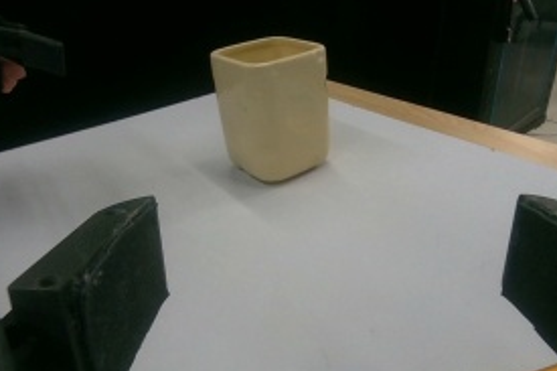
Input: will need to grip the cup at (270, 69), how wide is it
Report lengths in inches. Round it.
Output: 4 inches
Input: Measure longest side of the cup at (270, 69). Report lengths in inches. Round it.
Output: 6 inches
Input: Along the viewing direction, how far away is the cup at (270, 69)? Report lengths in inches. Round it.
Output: 14 inches
